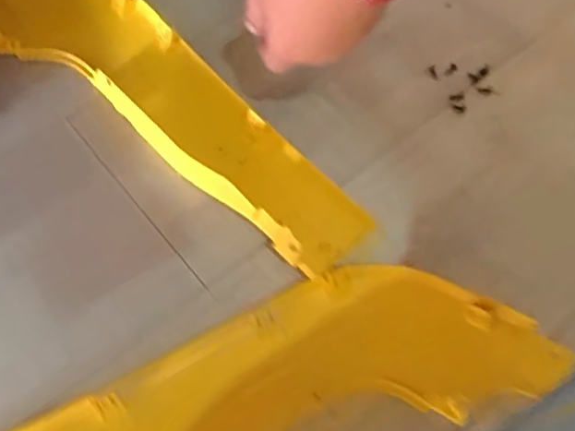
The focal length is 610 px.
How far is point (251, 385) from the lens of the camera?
1.396 ft

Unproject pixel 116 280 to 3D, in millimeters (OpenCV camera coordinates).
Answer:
(-132, 50, 465)

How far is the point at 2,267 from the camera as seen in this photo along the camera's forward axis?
1.539ft

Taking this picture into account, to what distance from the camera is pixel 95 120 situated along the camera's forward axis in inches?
20.64

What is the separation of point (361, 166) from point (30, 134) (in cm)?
28.2

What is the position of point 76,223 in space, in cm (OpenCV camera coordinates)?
(-17.1, 0.7, 48.6)

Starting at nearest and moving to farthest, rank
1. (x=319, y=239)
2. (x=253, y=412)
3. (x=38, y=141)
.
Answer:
(x=253, y=412) → (x=319, y=239) → (x=38, y=141)

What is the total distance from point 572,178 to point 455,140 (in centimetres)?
10.3

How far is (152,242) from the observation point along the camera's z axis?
482mm

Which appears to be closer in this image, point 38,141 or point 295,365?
point 295,365

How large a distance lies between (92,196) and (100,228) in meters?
0.03

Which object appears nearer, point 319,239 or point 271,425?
point 271,425

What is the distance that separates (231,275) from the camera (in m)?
0.47

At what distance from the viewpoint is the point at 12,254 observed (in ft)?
1.55

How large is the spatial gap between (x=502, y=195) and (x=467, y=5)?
0.20 m

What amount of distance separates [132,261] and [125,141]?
0.11 metres

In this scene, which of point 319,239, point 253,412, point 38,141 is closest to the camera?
point 253,412

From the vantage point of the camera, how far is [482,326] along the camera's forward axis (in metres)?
0.42

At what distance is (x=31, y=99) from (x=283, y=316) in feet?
0.96

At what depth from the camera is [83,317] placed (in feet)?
1.47

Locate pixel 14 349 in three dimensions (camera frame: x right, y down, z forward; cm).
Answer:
(-20.0, 9.8, 43.9)

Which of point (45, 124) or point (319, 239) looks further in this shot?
point (45, 124)

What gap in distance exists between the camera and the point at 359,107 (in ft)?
1.78
